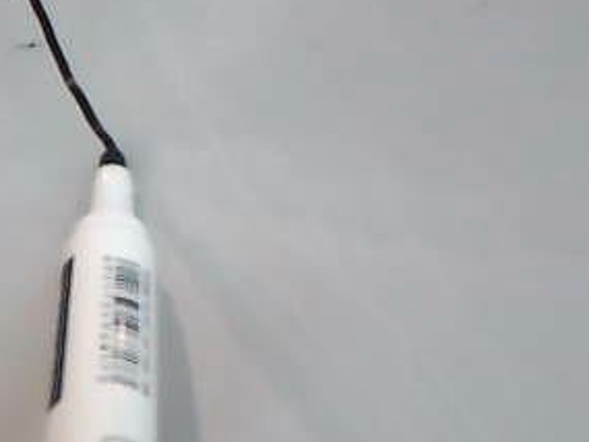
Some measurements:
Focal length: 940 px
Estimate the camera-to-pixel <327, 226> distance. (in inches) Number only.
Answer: 6.2
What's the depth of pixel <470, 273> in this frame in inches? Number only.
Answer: 5.9
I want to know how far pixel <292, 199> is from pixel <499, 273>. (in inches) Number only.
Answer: 1.4
